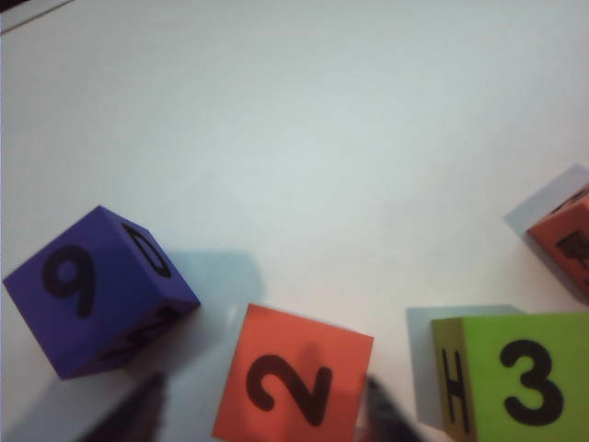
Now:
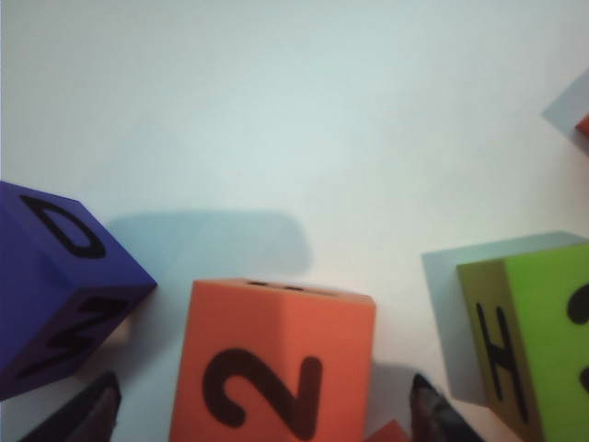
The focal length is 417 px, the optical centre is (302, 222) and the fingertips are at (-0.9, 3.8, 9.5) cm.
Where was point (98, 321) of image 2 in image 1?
[158, 326]
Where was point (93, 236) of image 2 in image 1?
[162, 260]
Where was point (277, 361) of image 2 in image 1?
[301, 367]
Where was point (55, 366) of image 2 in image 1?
[119, 357]
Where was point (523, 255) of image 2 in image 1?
[476, 316]
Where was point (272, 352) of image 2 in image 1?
[298, 360]
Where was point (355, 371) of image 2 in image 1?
[354, 382]
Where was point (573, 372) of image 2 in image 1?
[501, 400]
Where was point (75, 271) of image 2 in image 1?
[162, 285]
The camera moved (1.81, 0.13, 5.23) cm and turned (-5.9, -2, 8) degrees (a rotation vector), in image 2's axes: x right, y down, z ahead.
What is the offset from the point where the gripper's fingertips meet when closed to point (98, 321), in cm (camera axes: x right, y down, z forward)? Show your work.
Same point in image 1: (158, 326)
Lens distortion: small
Without the rotation = (158, 326) rotated by (5.9, 2, -8) degrees = (189, 298)
Shift in x = 189 - 98 = 91 px
Pixels from centre = 189 - 302 = -113 px
Depth = (focal length * move right - pixels from centre * move ahead) / shift = (417 * 1.81 - (-113) * 5.23) / 91 = (754.77 - (-590.99)) / 91 = 1345.76 / 91 = 14.8 cm
Right of the camera = (x - centre x) * depth / focal length = (98 - 302) * 14.8 / 417 = -7.2 cm
Down from the camera = (y - centre y) * depth / focal length = (321 - 222) * 14.8 / 417 = 3.5 cm
Offset = (right, down, depth) - fingertips = (-7.2, 3.5, 14.8) - (-0.9, 3.8, 9.5) = (-6.3, -0.3, 5.3) cm
If I closed now, would that point be between the fingertips? no
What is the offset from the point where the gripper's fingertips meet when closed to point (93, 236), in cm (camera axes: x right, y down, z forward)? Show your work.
Same point in image 1: (162, 260)
Lens distortion: small
Without the rotation = (162, 260) rotated by (5.9, 2, -8) degrees = (182, 235)
Shift in x = 182 - 93 = 89 px
Pixels from centre = 182 - 302 = -120 px
Depth = (focal length * move right - pixels from centre * move ahead) / shift = (417 * 1.81 - (-120) * 5.23) / 89 = (754.77 - (-627.6)) / 89 = 1382.37 / 89 = 15.5 cm
Right of the camera = (x - centre x) * depth / focal length = (93 - 302) * 15.5 / 417 = -7.8 cm
Down from the camera = (y - centre y) * depth / focal length = (236 - 222) * 15.5 / 417 = 0.5 cm
Offset = (right, down, depth) - fingertips = (-7.8, 0.5, 15.5) - (-0.9, 3.8, 9.5) = (-6.9, -3.3, 6.0) cm
If I closed now, would that point be between the fingertips? no
